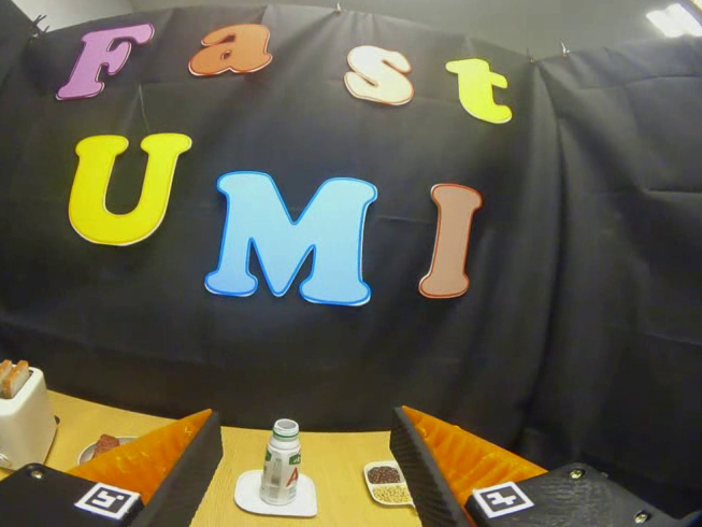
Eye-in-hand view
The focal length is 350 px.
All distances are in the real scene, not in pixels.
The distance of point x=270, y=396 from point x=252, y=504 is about 30.3 cm.
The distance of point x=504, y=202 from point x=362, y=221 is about 36.7 cm.
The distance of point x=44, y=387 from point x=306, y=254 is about 60.9 cm.
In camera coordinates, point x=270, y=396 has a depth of 69.3 cm.
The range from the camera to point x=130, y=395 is 63.1 cm.
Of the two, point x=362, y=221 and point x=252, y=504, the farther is point x=362, y=221.
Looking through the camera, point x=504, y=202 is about 79.5 cm away.
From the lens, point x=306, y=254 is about 70.4 cm away.
